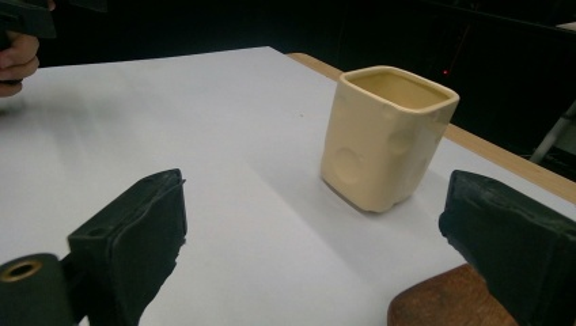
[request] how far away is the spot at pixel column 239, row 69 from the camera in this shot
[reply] approximately 53.7 cm
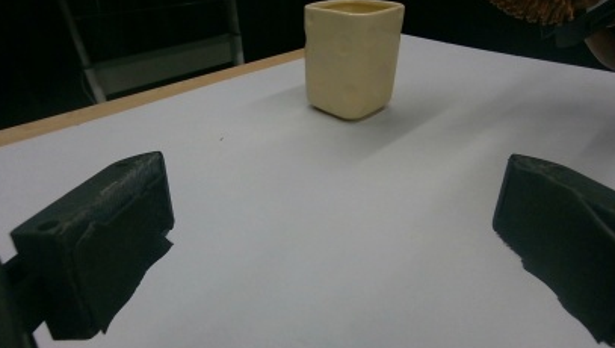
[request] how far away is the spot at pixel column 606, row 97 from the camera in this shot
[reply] approximately 40.9 cm
